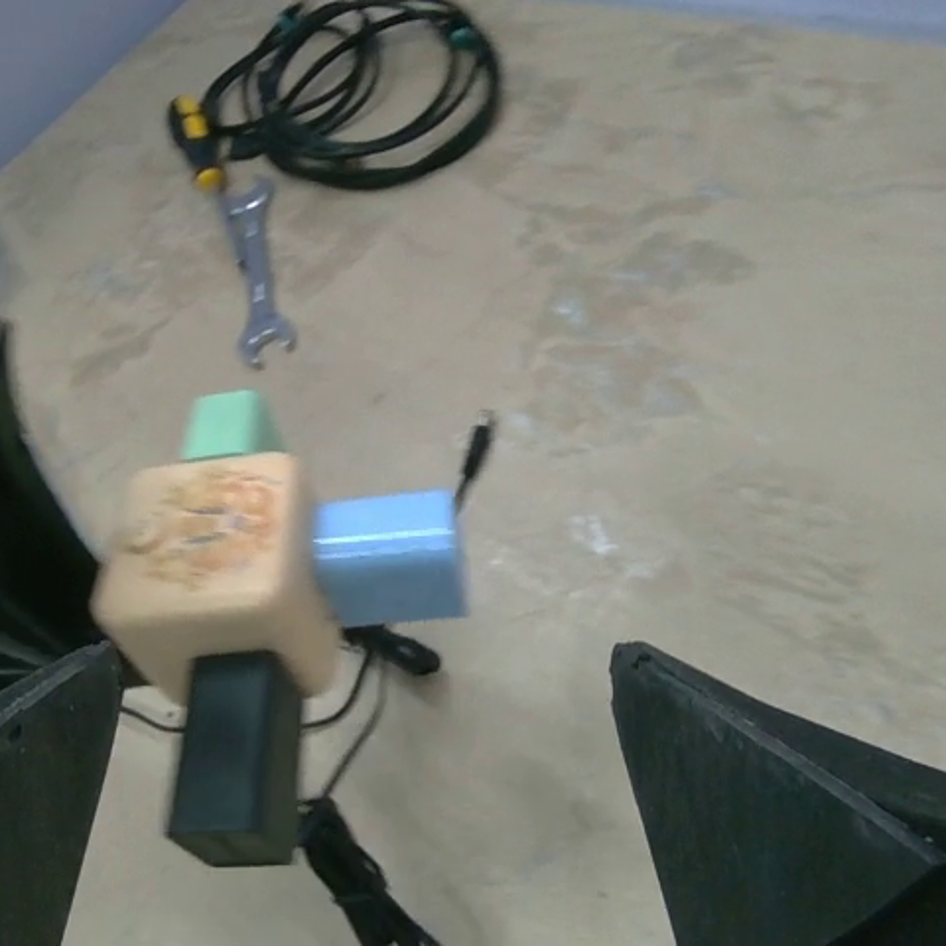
> how much left or right till im lined up with the beige cube socket seen at (205,590)
Give it in cm.
For the beige cube socket seen at (205,590): 4.4 centimeters to the left.
> Looking down from my wrist, is the steel wrench seen at (265,326) off to my left? Return a boolean.
true
> Where along the depth axis is the steel wrench seen at (265,326), counting from the camera, in cm?
The camera is 50.2 centimeters from the steel wrench seen at (265,326).
> Determine if the end effector, advanced 8.4 centimeters along its pointing direction, would still be short of the beige cube socket seen at (205,590). Return a boolean.
false
